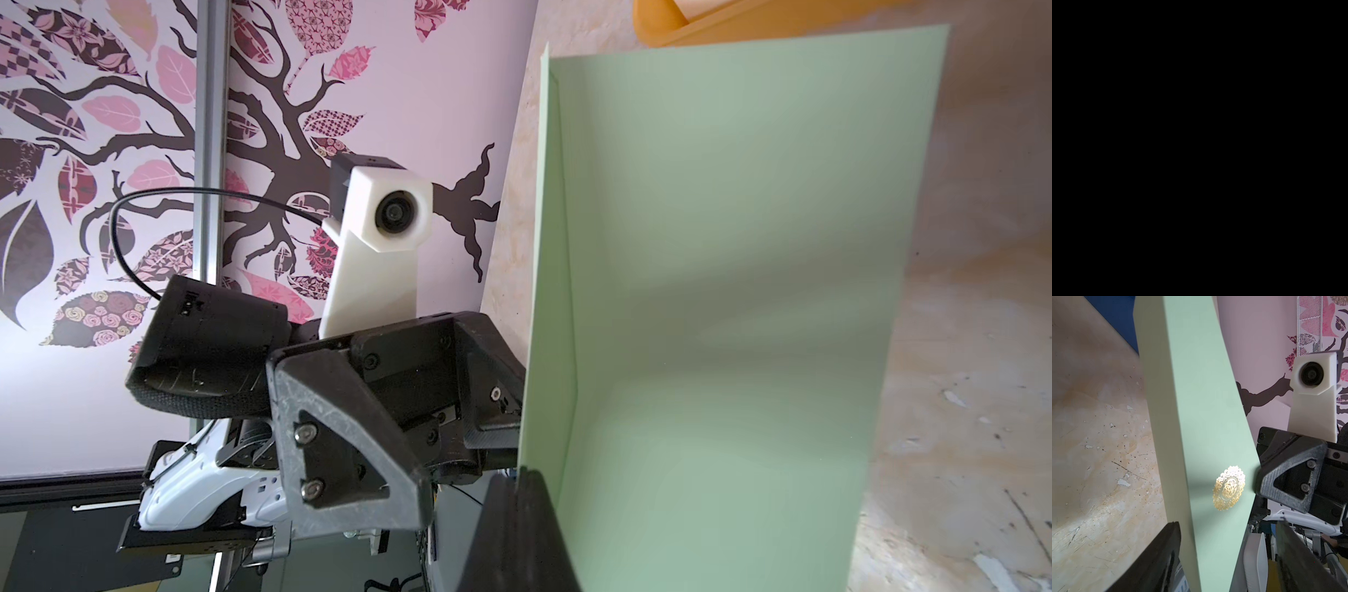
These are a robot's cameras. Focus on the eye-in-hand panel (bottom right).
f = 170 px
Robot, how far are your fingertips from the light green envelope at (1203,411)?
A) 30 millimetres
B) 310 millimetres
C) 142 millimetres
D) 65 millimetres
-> D)
